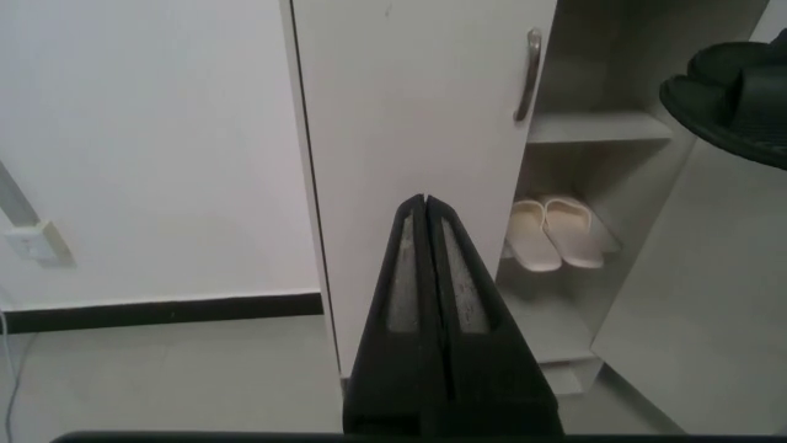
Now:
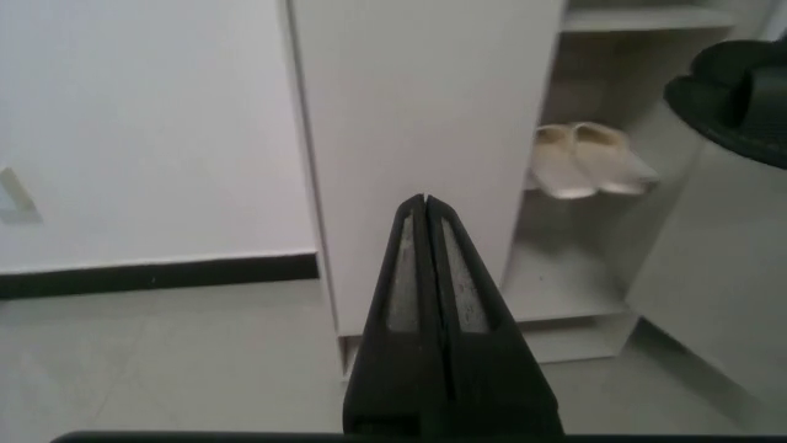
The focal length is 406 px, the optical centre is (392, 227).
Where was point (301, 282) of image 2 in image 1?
[306, 317]
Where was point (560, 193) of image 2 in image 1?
[531, 266]
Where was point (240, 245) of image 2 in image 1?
[251, 285]
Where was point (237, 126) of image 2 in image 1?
[253, 188]
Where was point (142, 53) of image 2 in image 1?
[171, 130]
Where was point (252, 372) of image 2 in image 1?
[263, 403]
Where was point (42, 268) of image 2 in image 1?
[73, 304]
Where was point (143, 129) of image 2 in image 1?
[169, 191]
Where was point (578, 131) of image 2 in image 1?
[550, 205]
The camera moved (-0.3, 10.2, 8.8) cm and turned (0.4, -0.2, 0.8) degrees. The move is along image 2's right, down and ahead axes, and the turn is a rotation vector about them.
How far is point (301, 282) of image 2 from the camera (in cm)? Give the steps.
Same point in image 1: (306, 317)
Lens distortion: small
With the camera's turn undone = (306, 317) rotated by (-0.4, 0.2, -0.8) degrees = (309, 321)
Disparity in y = 321 - 282 = 39 px
Pixels from centre = 321 - 227 = 94 px
Depth = (focal length * move down - pixels from centre * move ahead) / disparity = (406 * 10.2 - 94 * 8.8) / 39 = (4141.2 - 827.2) / 39 = 3314 / 39 = 85.0 cm
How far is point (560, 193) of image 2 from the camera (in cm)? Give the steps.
Same point in image 1: (531, 266)
Lens distortion: small
With the camera's turn undone = (531, 266) rotated by (-0.4, 0.2, -0.8) degrees = (533, 267)
Disparity in y = 267 - 193 = 74 px
Pixels from centre = 267 - 227 = 40 px
Depth = (focal length * move down - pixels from centre * move ahead) / disparity = (406 * 10.2 - 40 * 8.8) / 74 = (4141.2 - 352) / 74 = 3789.2 / 74 = 51.2 cm
